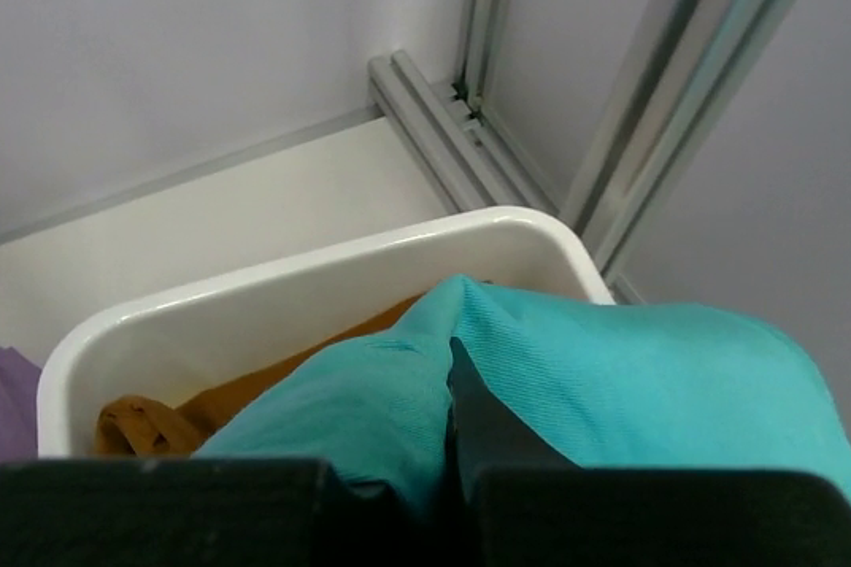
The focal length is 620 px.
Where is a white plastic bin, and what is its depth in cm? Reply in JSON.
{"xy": [167, 345], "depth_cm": 31.1}
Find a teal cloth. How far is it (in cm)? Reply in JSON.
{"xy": [646, 385], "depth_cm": 15.1}
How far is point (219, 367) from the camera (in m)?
0.34
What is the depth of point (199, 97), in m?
0.51
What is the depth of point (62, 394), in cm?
27.5
